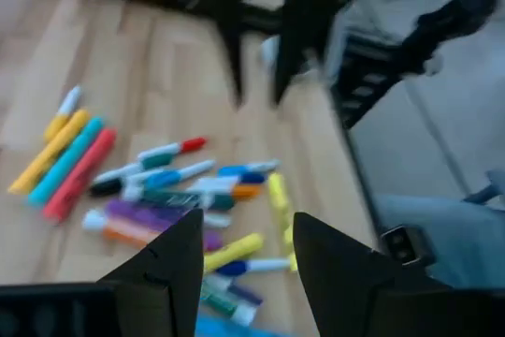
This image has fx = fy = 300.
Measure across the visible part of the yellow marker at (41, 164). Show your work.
Actual span ~ 11.6 cm
Edges: (16, 193), (88, 112)
Span in the image = sqrt((88 - 16)**2 + (193 - 112)**2) = 108 px
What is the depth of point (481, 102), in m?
2.606
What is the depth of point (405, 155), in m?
1.881
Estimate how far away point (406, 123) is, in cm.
207.9
